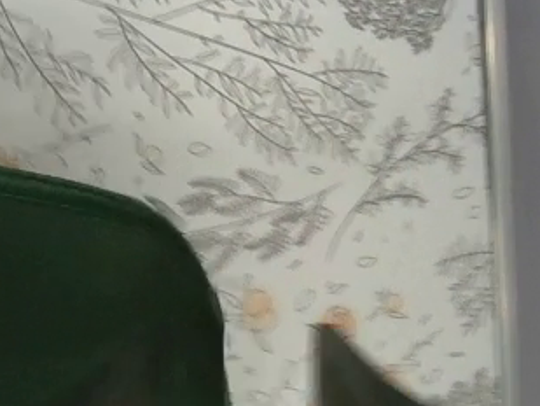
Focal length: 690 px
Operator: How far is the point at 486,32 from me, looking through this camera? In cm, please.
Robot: 29.7 cm
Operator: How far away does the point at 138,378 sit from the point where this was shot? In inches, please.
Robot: 4.8 in
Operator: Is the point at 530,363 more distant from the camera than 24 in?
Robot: nope
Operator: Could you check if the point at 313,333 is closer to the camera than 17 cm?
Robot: nope
